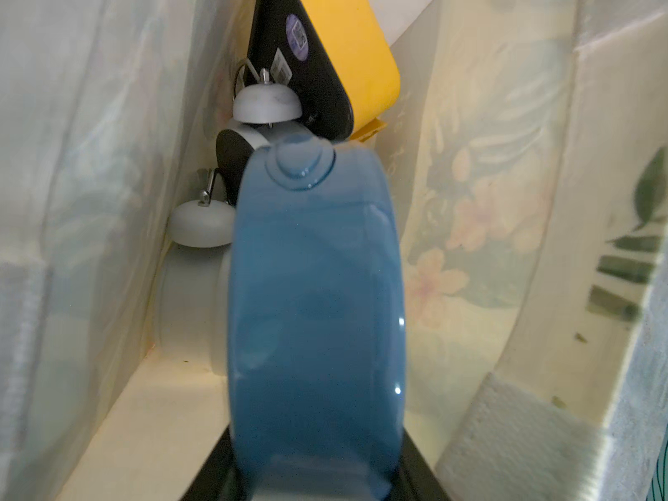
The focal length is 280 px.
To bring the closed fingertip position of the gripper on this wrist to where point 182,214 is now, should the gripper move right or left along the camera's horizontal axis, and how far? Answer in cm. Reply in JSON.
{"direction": "left", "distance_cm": 9.2}

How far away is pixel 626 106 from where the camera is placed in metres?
0.094

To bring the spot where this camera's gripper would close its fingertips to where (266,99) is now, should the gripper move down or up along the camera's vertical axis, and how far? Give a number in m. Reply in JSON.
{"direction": "up", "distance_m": 0.145}

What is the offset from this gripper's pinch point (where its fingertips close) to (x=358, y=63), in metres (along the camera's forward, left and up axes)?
(0.069, -0.021, 0.152)

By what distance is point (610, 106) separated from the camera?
3.81 inches

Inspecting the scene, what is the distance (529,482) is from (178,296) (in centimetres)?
18.6

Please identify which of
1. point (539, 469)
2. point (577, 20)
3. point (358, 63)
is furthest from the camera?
point (358, 63)

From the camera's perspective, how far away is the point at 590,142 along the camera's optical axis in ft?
0.329

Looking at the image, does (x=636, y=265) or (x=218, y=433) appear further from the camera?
(x=218, y=433)

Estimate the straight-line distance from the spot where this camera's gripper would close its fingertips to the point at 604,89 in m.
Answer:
0.137

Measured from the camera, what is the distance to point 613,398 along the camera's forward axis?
0.261 ft

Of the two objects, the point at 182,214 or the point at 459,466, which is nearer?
the point at 459,466

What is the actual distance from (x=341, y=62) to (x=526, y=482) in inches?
7.23

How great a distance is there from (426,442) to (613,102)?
0.420 ft

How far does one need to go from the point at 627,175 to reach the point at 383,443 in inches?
3.98

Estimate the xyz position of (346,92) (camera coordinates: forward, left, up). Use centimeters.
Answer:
(16.2, -0.6, 8.4)

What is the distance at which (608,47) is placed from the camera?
3.87 inches

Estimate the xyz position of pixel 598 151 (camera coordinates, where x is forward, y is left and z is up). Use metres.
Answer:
(0.098, -0.084, 0.030)

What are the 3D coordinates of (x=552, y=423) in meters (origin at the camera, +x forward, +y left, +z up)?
(0.085, -0.062, -0.047)

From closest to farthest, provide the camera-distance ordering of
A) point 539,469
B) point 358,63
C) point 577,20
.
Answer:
point 539,469 → point 577,20 → point 358,63

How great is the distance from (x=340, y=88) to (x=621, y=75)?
0.114 meters

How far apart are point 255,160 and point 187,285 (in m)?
0.138

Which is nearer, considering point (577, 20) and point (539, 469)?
point (539, 469)

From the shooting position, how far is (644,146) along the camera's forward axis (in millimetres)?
89

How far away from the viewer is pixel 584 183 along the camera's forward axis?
10.0cm

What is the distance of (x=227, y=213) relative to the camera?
7.21 inches

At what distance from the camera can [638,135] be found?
9.1cm
